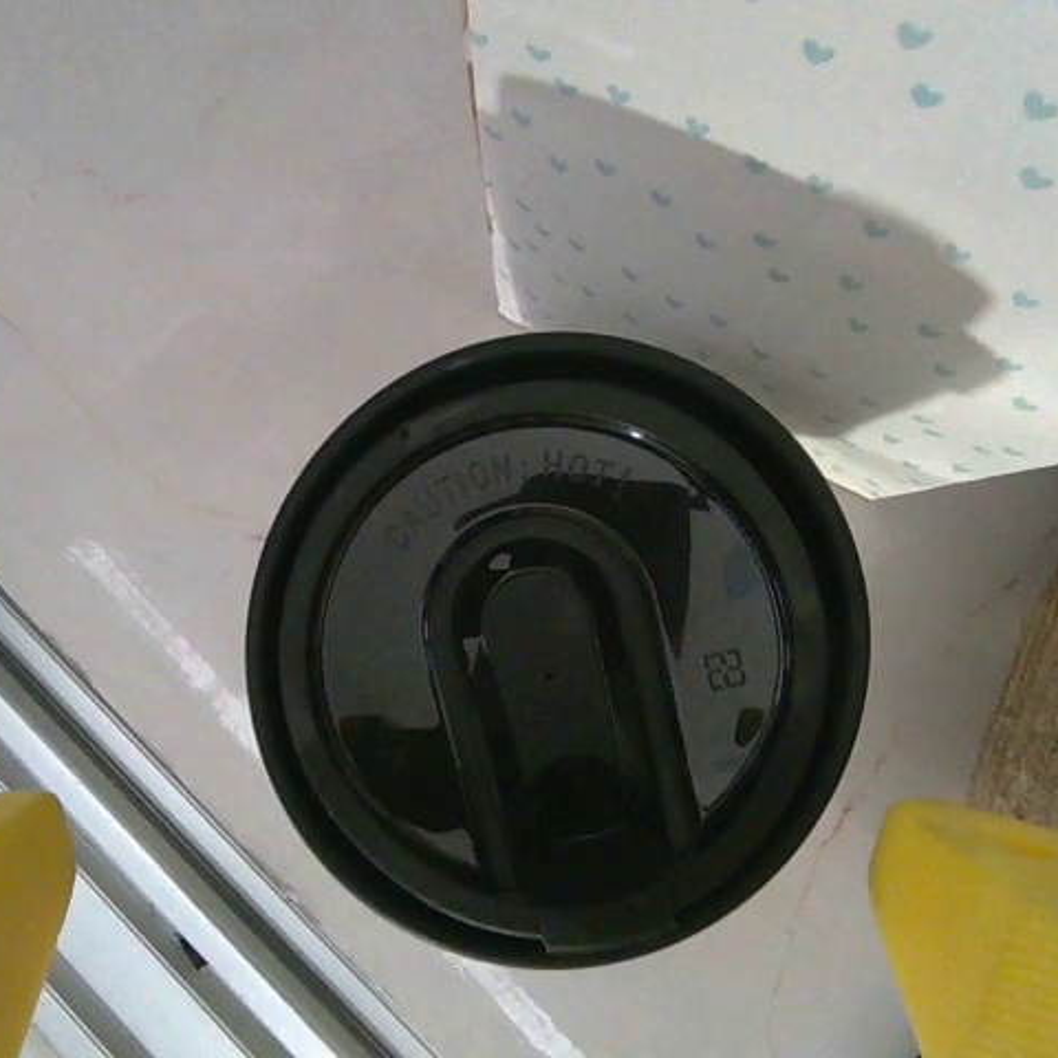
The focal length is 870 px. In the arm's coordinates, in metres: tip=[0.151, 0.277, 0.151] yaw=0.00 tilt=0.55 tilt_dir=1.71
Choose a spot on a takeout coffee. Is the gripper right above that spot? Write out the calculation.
Takeout coffee: pixel (556, 651)
Going straight down, the gripper lands at: (481, 801)
Gap right in the image ≈ 0.010 m
Gap up in the image ≈ 0.019 m
Image right, in the arm's axes = (cos(yaw), sin(yaw)) = (cos(0.00), sin(0.00)) = (1.000, 0.000)
Image up, in the arm's axes = (-sin(yaw), cos(yaw)) = (0.000, 1.000)
Move = gap right * image right + gap up * image up = 0.010 * (1.000, 0.000) + 0.019 * (0.000, 1.000) = (0.010, 0.019) m
Target = tip + move = (0.151, 0.277) + (0.010, 0.019) = (0.161, 0.296) m
Length of the move = sqrt(0.010^2 + 0.019^2) = 0.021 m
Lined up (within 0.02 m)? 0.021 >= 0.02, so no
